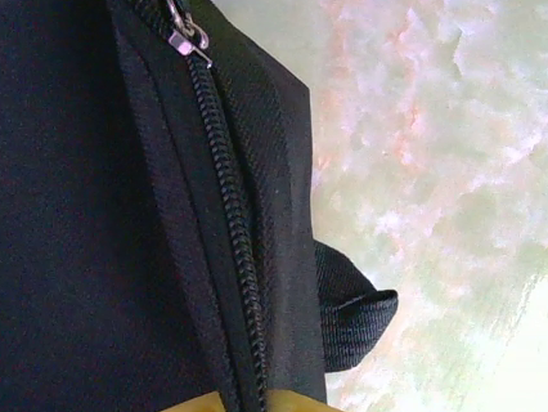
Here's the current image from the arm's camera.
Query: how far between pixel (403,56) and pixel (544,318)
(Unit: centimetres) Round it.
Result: Approximately 14 centimetres
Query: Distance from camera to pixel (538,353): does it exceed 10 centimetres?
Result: Yes
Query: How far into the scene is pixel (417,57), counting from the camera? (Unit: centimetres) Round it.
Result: Approximately 26 centimetres
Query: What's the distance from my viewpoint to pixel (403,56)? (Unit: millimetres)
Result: Approximately 256 millimetres
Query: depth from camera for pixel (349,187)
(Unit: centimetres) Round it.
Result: Approximately 23 centimetres
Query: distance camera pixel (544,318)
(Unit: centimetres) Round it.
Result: Approximately 22 centimetres
